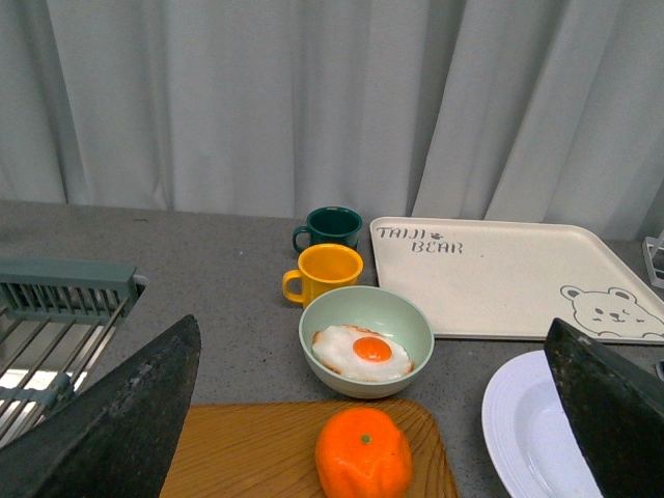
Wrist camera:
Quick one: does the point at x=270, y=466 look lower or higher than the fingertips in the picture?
In the picture, the point at x=270, y=466 appears lower than the fingertips.

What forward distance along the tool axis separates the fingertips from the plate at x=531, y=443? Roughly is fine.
6 inches in the pointing direction.

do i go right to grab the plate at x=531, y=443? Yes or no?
Yes.

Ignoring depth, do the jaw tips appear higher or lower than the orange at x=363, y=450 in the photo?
The jaw tips are higher in the photo.

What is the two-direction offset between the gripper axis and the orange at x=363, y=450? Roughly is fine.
Go 1 inch right and 8 inches down.

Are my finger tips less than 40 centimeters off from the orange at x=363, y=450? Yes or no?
Yes.

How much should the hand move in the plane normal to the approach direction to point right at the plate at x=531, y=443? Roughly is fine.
Move 7 inches right and 10 inches down.

